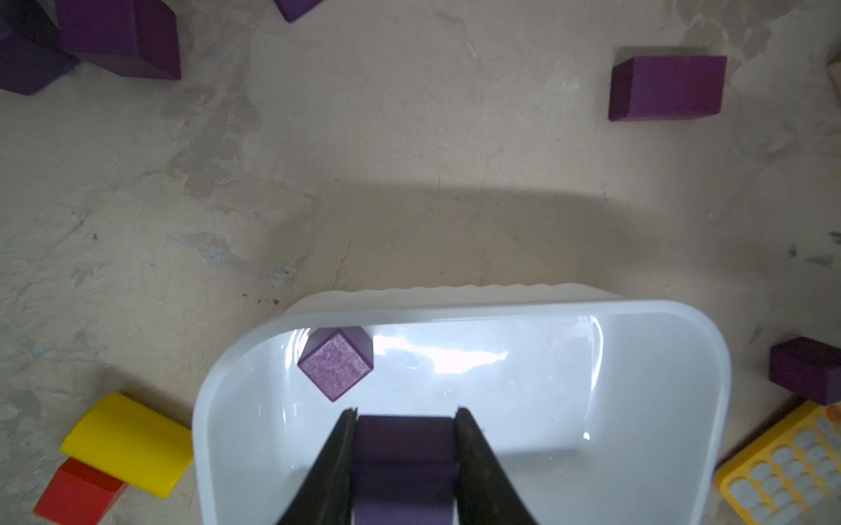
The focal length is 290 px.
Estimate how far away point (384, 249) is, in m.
0.18
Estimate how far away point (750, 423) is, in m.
0.24
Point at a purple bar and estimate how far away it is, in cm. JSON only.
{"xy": [661, 88], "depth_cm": 16.4}
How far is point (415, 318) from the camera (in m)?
0.12
